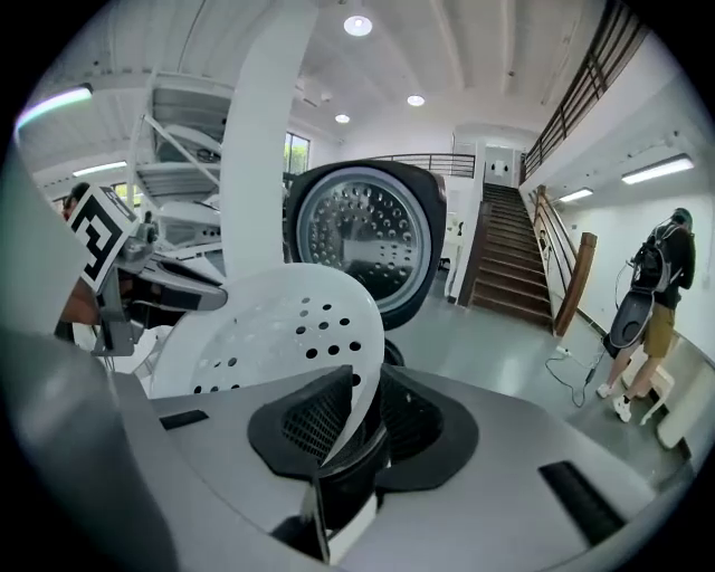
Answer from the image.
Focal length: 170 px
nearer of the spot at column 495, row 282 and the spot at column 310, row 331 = The spot at column 310, row 331
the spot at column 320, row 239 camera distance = 284 mm
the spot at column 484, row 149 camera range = 1371 mm
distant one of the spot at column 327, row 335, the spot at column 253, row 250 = The spot at column 253, row 250
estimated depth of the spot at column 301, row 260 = 307 mm
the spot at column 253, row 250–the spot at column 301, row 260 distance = 561 mm
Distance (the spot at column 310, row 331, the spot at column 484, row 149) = 2440 mm
